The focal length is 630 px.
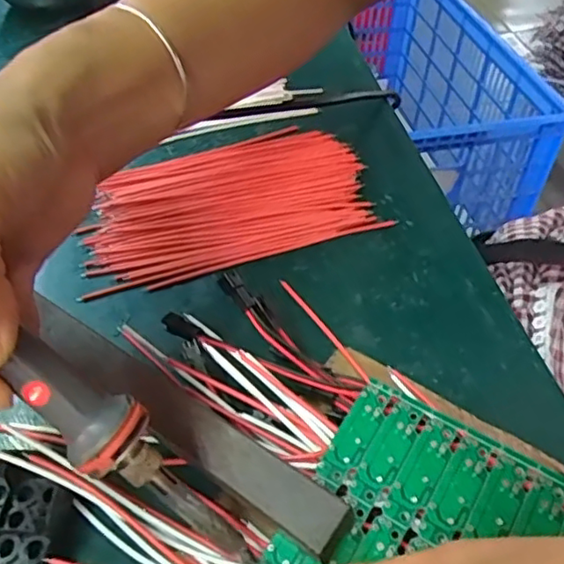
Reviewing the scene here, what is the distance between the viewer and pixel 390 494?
234 millimetres

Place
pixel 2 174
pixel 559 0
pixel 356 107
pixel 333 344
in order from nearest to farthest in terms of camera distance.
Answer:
pixel 2 174 → pixel 333 344 → pixel 356 107 → pixel 559 0

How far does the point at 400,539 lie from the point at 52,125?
7.41 inches

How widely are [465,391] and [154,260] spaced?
0.174 metres

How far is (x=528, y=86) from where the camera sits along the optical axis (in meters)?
1.067

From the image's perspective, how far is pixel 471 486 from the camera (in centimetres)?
23.2

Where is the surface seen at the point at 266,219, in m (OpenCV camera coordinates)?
(-0.009, -0.036, 0.359)

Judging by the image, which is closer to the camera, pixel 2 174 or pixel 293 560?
pixel 2 174

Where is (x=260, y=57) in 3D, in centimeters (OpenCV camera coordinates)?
(-1.1, -11.4, 31.7)

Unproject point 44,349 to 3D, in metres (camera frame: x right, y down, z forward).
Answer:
(-0.073, 0.021, 0.194)

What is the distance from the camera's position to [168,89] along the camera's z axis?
270 mm

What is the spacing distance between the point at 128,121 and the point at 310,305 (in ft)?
0.421

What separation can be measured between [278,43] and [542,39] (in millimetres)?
1664

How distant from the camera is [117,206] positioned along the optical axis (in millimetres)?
355

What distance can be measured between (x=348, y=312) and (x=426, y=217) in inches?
3.36

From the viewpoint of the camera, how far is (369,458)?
9.52 inches

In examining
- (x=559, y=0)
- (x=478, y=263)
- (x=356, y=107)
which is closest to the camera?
(x=478, y=263)

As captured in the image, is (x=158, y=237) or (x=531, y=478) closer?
(x=531, y=478)

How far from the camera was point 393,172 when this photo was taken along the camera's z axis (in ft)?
1.286

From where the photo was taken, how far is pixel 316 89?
1.476 feet

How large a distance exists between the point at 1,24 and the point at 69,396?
1.533ft

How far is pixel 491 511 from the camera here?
0.743 ft

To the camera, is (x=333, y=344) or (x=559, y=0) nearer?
(x=333, y=344)
